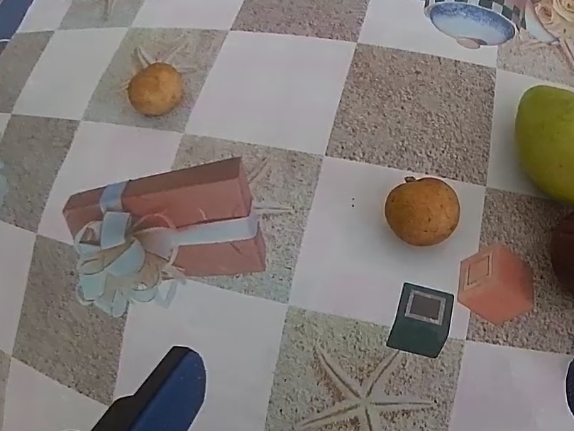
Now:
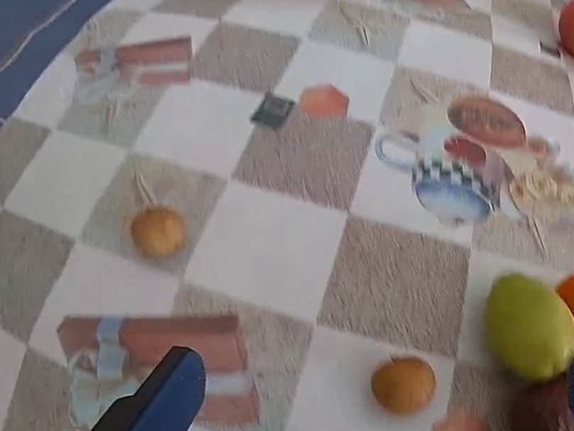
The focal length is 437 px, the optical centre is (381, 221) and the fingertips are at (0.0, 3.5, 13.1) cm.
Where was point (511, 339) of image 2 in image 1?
[546, 157]
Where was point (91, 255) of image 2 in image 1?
[94, 131]
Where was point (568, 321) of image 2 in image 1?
out of view
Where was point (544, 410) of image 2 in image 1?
out of view
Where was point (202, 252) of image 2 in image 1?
[203, 103]
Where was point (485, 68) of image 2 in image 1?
out of view
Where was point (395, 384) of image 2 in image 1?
[413, 210]
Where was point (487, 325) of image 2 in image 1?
[518, 145]
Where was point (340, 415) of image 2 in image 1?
[354, 253]
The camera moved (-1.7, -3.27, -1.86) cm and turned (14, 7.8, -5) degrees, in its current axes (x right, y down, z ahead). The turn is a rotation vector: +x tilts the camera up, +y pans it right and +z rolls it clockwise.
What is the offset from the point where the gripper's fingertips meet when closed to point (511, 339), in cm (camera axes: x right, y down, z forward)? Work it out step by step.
In image 1: (546, 157)
Lens distortion: too large to triangulate
Depth by eye: about 17.5 cm
Right of the camera: about 5.5 cm
Down from the camera: about 5.0 cm
From the fingertips = (right, down, depth) - fingertips = (5.5, 5.0, 17.5) - (0.0, 3.5, 13.1) = (5.5, 1.5, 4.4) cm
Would the fingertips close on that exact spot? no
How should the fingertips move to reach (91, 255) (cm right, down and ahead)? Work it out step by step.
In image 1: (94, 131)
Lens distortion: significant, but it mostly cancels in the depth
With the camera's turn undone = (94, 131) rotated by (-14, -7.8, 5) degrees = (15, 206)
Disparity in x = 15 - 91 = -76 px
Pixels from centre = 15 - 381 = -366 px
Depth = (focal length * move right - pixels from centre * move ahead) / disparity = (437 * (-1.7) - (-366) * (-1.86)) / (-76) = (-742.9 - 680.76) / (-76) = -1423.66 / (-76) = 18.7 cm
Right of the camera: about -14.9 cm
Down from the camera: about 1.7 cm
From the fingertips = (right, down, depth) - fingertips = (-14.9, 1.7, 18.7) - (0.0, 3.5, 13.1) = (-14.9, -1.8, 5.6) cm
Would the fingertips close on that exact spot? no
